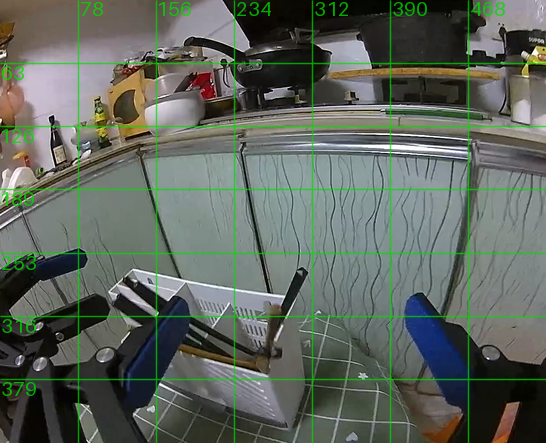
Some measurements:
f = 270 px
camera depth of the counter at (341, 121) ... 41.9 centimeters
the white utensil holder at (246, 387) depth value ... 22.8 centimeters
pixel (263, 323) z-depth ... 29.0 centimeters
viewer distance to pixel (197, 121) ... 72.7 centimeters
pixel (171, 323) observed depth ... 9.4 centimeters
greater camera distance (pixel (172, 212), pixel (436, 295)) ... pixel (172, 212)
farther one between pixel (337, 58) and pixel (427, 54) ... pixel (337, 58)
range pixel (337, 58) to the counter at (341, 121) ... 64.7 centimeters
